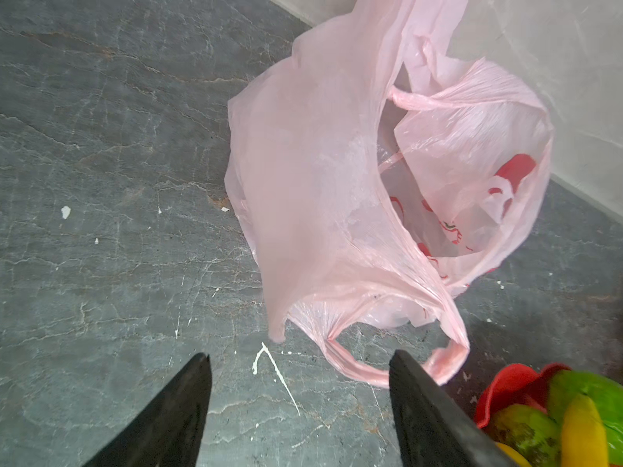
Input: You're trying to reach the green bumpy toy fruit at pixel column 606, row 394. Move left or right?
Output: Right
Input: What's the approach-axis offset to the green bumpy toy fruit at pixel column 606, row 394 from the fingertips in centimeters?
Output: Around 8.7 centimetres
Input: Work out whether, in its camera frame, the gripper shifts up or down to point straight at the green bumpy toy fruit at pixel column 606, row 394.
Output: Down
